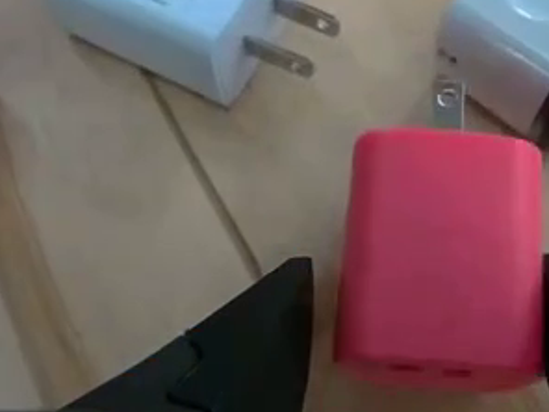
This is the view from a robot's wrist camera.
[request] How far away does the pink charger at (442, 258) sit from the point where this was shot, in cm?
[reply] 9.3 centimetres
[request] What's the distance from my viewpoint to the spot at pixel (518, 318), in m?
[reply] 0.088 metres
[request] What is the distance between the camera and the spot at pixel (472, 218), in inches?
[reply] 3.7 inches
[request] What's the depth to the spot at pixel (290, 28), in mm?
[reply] 152 millimetres
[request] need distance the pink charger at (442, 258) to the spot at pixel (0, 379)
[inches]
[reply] 3.7 inches
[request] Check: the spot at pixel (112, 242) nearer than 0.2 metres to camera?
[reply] Yes
